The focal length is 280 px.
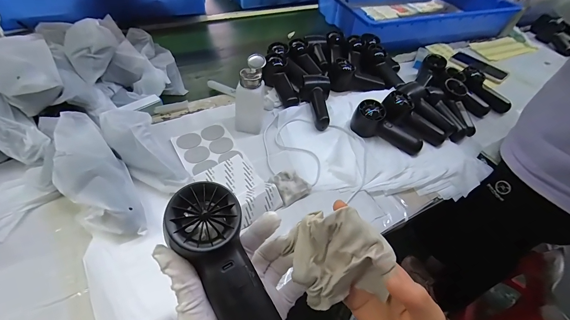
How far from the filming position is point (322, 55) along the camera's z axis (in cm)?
80.1

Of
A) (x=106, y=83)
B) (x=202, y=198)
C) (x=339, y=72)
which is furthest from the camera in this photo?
(x=339, y=72)

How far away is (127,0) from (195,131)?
1.968ft

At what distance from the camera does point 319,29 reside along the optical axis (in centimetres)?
113.9

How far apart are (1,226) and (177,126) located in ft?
1.012

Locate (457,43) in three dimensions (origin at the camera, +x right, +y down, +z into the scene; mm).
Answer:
(687, -464, 1113)

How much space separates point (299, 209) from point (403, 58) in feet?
2.404

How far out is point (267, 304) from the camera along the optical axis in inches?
8.58

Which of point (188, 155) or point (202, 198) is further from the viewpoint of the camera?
point (188, 155)

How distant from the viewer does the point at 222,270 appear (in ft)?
0.701

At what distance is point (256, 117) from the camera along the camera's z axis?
1.875 feet

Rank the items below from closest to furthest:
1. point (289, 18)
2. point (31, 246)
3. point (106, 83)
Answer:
point (31, 246) → point (106, 83) → point (289, 18)

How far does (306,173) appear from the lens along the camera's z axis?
20.98 inches

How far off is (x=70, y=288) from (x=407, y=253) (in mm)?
1203

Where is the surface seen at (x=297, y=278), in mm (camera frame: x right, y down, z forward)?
(10, 96, 227)

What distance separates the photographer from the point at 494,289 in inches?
51.04

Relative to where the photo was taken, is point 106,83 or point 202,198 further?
point 106,83

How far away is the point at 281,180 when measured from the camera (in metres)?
0.495

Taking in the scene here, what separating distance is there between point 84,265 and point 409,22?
1.063 metres

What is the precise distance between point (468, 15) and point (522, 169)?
75.5cm

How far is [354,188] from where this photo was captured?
51.8cm

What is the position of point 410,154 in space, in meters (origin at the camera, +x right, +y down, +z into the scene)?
(0.257, -0.011, 0.574)

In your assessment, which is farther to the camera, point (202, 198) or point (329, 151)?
point (329, 151)
